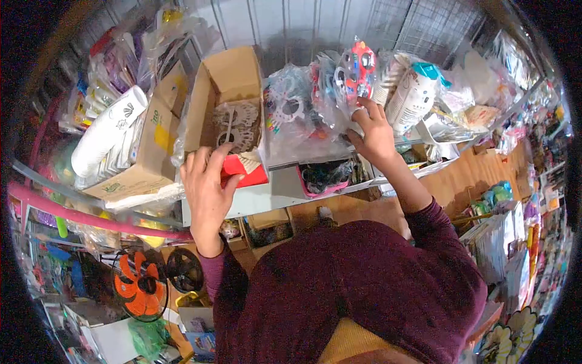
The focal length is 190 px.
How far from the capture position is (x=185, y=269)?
1145mm

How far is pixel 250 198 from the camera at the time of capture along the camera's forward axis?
2.903ft

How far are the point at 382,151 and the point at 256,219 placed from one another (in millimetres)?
849

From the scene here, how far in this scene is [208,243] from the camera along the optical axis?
10.68 inches

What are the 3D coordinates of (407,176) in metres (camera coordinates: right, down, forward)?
(0.221, -0.016, 0.316)

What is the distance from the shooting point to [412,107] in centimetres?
30.4

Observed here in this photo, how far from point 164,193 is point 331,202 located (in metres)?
1.207

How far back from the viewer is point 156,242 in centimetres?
72.9

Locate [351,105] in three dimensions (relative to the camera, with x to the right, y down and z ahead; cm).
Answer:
(11.2, -15.3, 32.6)

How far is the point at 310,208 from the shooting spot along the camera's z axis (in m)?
1.403

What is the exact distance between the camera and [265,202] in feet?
2.896

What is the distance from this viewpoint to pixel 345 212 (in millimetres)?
1435

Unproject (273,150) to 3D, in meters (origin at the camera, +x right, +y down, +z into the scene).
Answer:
(-0.043, -0.073, 0.398)

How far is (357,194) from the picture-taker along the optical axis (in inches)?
52.72
